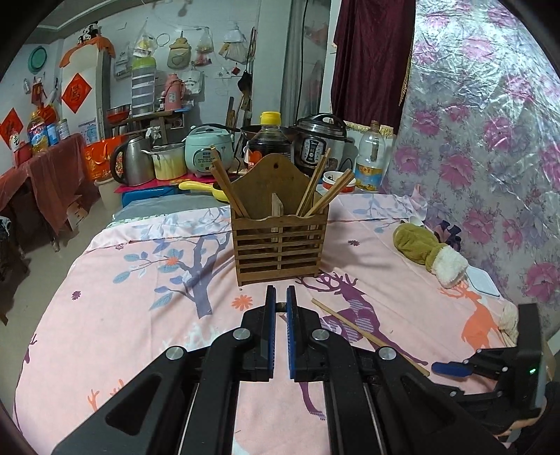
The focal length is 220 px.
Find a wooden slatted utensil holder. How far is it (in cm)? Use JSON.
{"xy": [280, 241], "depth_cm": 32.3}
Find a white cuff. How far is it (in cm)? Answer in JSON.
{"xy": [449, 267], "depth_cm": 32.8}
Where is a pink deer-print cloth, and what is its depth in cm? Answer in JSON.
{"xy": [122, 314], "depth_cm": 25.1}
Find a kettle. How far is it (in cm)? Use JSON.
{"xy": [129, 160], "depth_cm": 72.3}
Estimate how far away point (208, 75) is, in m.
1.654
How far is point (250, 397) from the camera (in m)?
0.186
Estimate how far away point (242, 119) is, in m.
1.990
